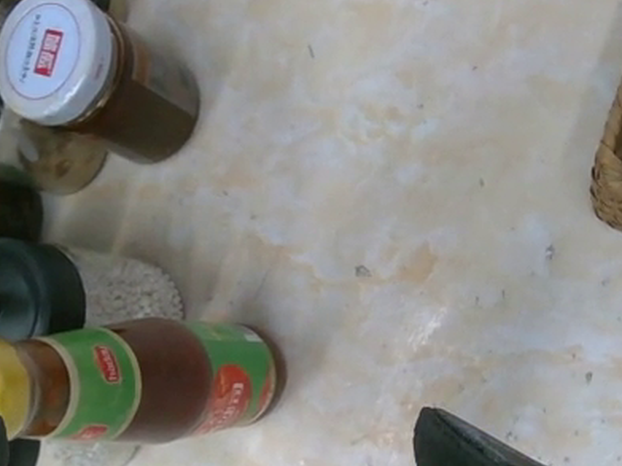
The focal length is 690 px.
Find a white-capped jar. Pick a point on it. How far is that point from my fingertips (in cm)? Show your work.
Where the fingertips would meet: pixel (209, 422), depth ≈ 14.9 cm
White-capped jar: pixel (89, 83), depth ≈ 30.5 cm
Ahead = object depth − fingertip depth = 30.5 − 14.9 = 15.6 cm
Right of the fingertips ≈ -5.8 cm
Down from the fingertips ≈ -12.9 cm
Distance = √(ahead² + right² + down²) = √(15.6² + (-5.8)² + (-12.9)²) = 21.1 cm
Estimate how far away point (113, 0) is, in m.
0.399
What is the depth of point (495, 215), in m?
0.313
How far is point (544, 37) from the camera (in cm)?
30.5
